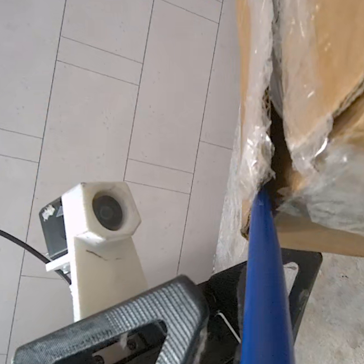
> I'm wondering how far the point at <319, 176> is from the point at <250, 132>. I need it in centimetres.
3.9 centimetres.
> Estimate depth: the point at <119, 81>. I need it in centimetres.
71.5 centimetres.
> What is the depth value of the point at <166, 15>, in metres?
0.731 metres.
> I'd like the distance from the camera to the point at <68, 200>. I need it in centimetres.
22.0 centimetres.
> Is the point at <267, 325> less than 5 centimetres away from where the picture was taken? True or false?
False.
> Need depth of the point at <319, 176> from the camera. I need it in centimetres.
10.9 centimetres.
